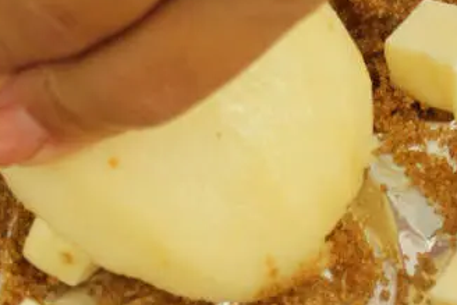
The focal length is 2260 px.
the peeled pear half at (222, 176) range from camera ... 44.1 cm
